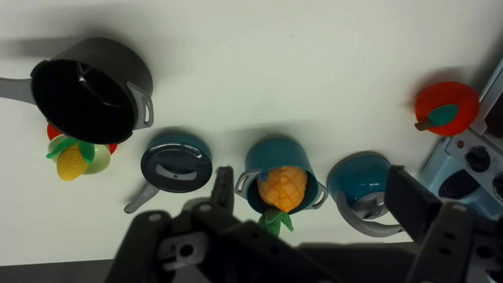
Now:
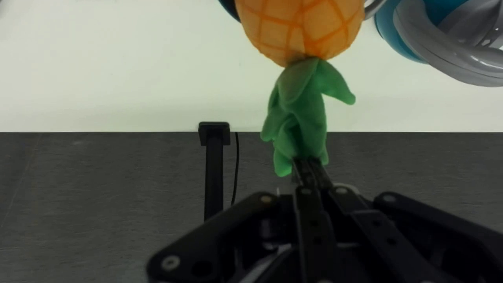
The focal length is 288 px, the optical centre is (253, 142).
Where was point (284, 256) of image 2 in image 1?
on the gripper
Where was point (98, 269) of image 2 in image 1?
out of view
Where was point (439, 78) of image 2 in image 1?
hidden
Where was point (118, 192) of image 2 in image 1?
out of view
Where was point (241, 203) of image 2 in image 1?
on the gripper
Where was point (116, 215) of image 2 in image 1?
out of view
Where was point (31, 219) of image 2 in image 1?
out of view
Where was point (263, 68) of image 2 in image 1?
hidden
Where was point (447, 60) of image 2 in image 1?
[354, 224]
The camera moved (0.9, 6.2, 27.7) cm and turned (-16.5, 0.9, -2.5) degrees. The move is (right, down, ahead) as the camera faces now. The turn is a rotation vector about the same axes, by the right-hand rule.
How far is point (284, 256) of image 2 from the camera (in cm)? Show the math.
In image 1: it moves with the camera, so can't triangulate
Depth by eye ~ 9.3 cm
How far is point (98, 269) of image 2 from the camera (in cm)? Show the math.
In image 1: out of view, so can't triangulate
Depth by eye ~ 76.8 cm
